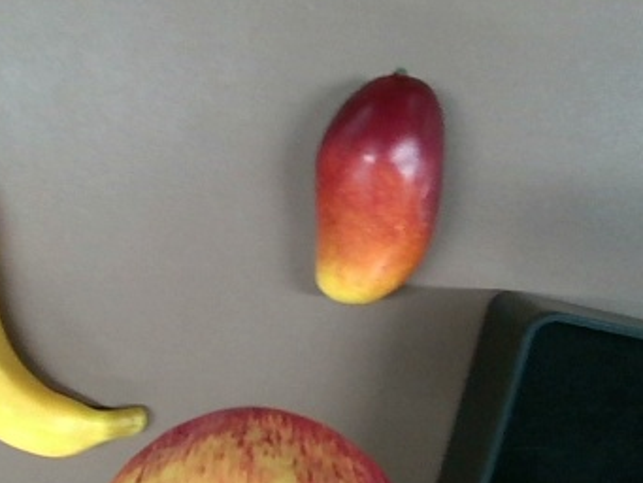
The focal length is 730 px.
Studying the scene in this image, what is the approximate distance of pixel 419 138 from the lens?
0.37 meters

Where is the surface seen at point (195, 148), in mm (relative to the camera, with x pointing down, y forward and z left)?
(-53, 423, 73)

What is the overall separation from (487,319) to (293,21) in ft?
0.66

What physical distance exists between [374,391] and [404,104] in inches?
6.92

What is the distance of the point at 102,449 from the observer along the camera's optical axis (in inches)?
17.72

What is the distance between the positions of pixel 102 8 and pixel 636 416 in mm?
394

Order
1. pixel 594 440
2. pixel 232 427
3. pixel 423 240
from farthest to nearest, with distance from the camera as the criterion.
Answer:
pixel 594 440 > pixel 423 240 > pixel 232 427

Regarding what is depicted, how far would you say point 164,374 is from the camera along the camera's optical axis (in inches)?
17.45

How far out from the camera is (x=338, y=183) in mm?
376

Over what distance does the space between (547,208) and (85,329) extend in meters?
0.28

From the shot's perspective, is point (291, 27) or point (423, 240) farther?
point (291, 27)

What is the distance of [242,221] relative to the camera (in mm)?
430

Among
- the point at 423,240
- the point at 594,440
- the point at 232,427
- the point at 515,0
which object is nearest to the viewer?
the point at 232,427

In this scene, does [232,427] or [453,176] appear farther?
[453,176]

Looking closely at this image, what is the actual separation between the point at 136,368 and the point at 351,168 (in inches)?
7.33

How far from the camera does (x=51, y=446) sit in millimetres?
416

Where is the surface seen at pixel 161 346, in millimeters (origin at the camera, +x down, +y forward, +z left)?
(64, 440, 98)

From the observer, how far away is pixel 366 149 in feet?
1.21

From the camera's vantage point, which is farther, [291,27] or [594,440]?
[594,440]

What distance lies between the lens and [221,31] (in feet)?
1.36

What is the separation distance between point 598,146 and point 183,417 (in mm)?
293

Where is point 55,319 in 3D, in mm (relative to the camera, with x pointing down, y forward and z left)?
(48, 438, 163)

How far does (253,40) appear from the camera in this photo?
1.363 feet
